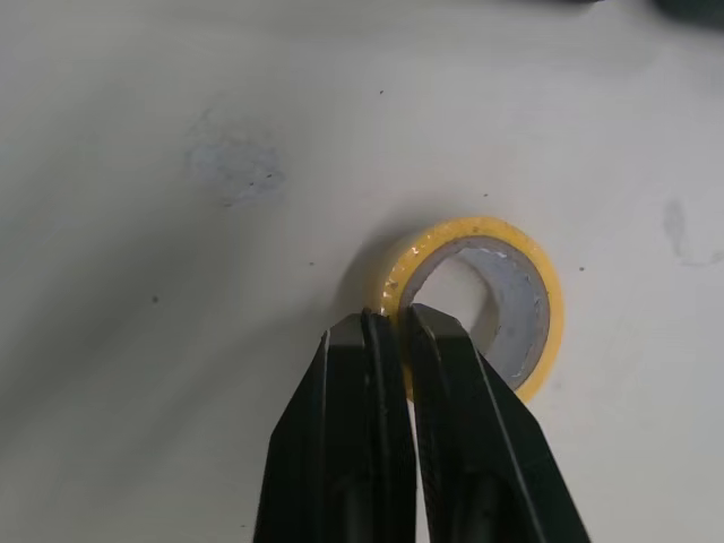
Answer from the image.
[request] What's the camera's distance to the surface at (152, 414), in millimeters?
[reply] I'd estimate 95 millimeters.
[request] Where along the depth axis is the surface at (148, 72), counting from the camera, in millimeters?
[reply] That's 99 millimeters.
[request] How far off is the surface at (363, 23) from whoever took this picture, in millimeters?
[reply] Somewhere near 110 millimeters.
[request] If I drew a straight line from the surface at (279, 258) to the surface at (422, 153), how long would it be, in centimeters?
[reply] Estimated: 4.4 centimeters.
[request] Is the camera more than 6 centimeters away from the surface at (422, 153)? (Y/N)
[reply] Y
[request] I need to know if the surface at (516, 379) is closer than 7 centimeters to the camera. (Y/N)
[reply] N
